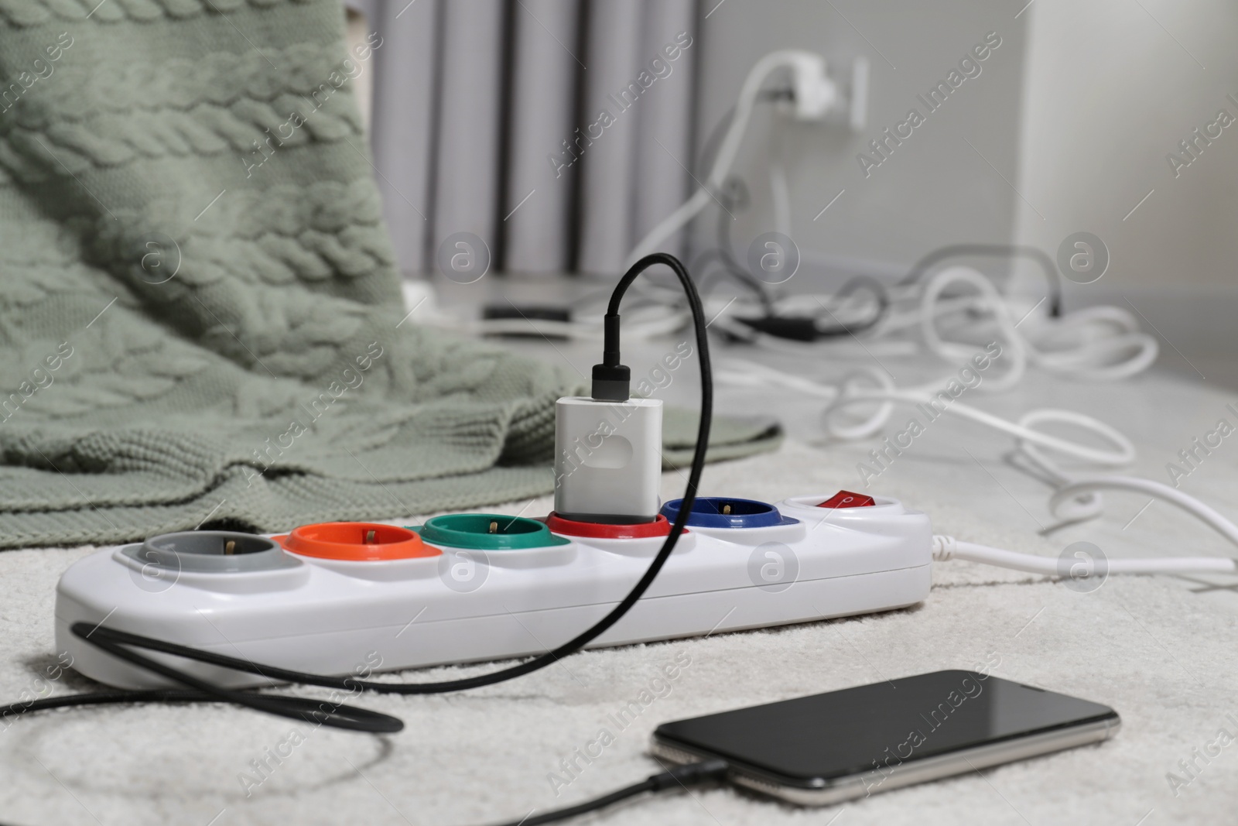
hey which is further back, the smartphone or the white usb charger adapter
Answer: The white usb charger adapter.
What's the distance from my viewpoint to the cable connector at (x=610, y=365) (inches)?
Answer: 25.6 in.
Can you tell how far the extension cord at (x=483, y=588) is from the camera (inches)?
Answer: 24.5 in.
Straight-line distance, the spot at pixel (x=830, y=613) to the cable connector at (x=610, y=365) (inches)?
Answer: 5.4 in.
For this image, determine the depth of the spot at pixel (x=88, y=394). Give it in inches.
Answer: 38.5 in.
